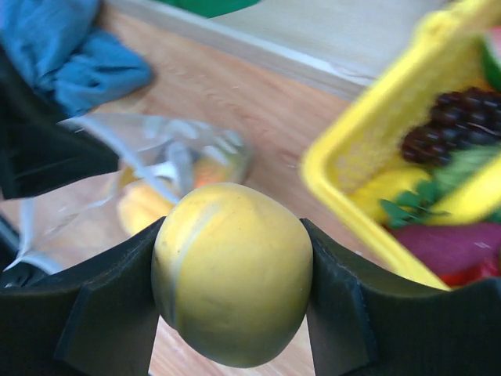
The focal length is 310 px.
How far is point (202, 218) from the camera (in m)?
0.10
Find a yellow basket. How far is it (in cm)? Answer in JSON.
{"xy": [441, 62], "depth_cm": 23.4}
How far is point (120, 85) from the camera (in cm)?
48.8
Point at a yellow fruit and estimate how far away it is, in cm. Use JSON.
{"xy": [233, 254], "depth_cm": 9.6}
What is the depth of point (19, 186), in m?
0.21
